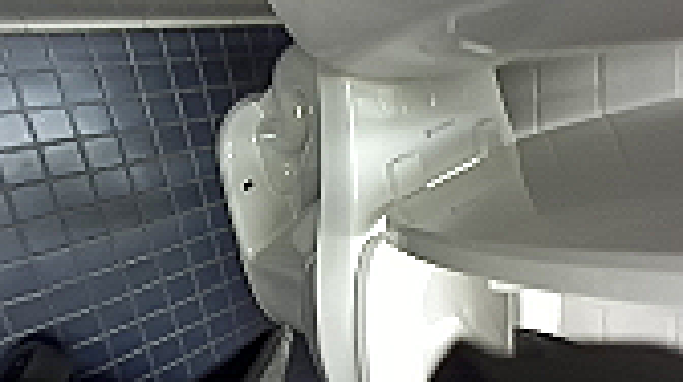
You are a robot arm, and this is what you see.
Input: What's the as-the-crow-flies distance from the surface at (50, 233) to the surface at (229, 119) in m?
Output: approx. 0.340 metres
Input: Roughly how far is the surface at (579, 319) from the surface at (140, 144) in the actual scene in m?
Output: approx. 0.711 metres
Input: How far apart, point to point, are the surface at (160, 274) and the surface at (91, 270) in m?
Output: approx. 0.104 metres
